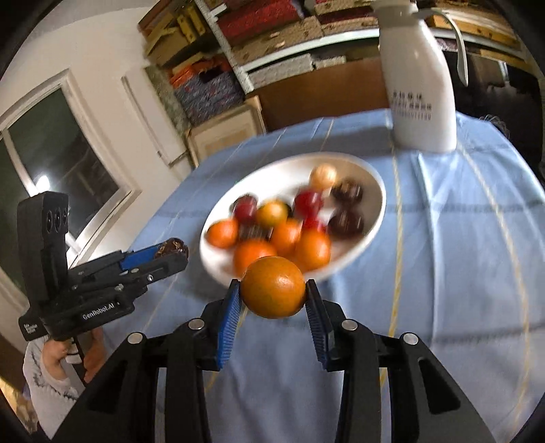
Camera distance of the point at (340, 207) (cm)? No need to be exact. Approximately 27 centimetres.
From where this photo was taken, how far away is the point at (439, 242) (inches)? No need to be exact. The point at (439, 242) sits about 7 inches away.
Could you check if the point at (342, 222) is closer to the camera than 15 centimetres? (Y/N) N
